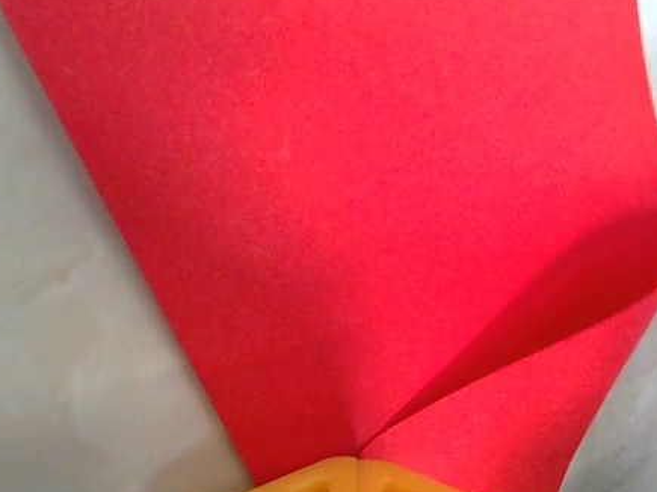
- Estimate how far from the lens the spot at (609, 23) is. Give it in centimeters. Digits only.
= 10
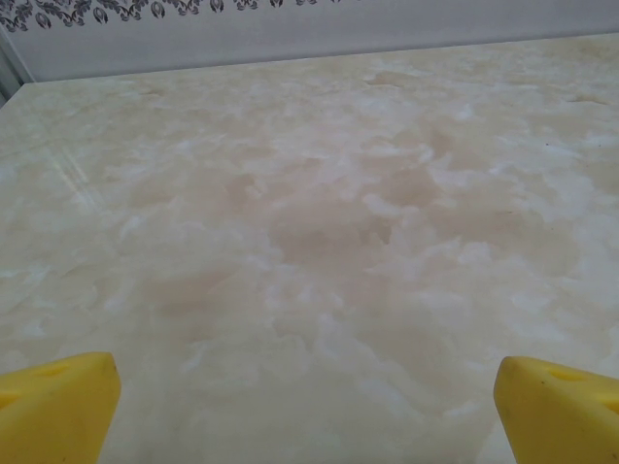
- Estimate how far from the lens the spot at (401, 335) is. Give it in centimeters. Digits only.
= 18
